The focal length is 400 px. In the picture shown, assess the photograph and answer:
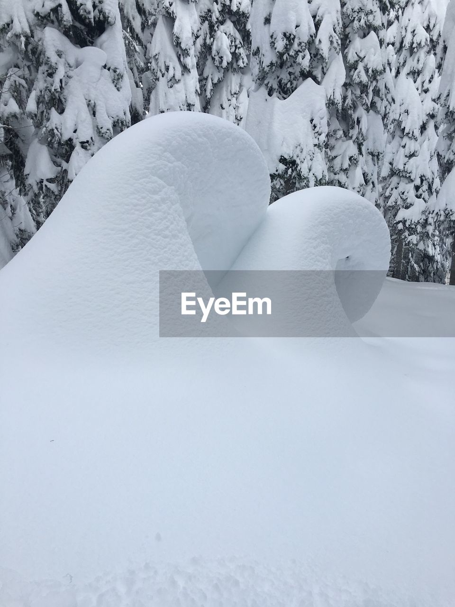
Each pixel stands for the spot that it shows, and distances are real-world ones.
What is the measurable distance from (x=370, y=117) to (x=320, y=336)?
9773 millimetres

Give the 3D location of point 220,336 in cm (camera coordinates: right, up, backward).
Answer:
(-5, -23, -277)

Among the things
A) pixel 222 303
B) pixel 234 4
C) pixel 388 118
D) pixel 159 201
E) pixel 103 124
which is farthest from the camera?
pixel 234 4

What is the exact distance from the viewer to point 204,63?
1559 centimetres

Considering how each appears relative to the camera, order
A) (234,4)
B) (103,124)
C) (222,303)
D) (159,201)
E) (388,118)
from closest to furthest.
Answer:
(159,201) → (222,303) → (103,124) → (388,118) → (234,4)

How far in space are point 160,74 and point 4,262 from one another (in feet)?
29.2

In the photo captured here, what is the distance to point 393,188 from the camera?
43.3 ft

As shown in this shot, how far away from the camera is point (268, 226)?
3.87 metres

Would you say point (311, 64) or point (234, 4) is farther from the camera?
point (234, 4)

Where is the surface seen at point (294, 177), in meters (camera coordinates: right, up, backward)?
(1.44, 2.71, -8.67)

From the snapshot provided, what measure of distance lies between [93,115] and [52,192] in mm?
1672

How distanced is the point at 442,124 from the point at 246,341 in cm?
1147

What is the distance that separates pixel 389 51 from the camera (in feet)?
40.5

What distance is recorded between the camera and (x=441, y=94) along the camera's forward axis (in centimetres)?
1041

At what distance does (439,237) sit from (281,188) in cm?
663

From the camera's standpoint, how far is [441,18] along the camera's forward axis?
12.2m

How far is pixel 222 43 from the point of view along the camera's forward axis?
1438cm

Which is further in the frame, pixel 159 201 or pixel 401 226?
pixel 401 226

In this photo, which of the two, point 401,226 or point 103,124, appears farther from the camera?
point 401,226

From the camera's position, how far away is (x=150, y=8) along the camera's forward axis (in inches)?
539

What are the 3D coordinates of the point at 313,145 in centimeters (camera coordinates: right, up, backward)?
(186, 340, -867)

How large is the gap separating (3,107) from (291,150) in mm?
5536

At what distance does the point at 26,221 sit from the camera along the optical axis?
350 inches
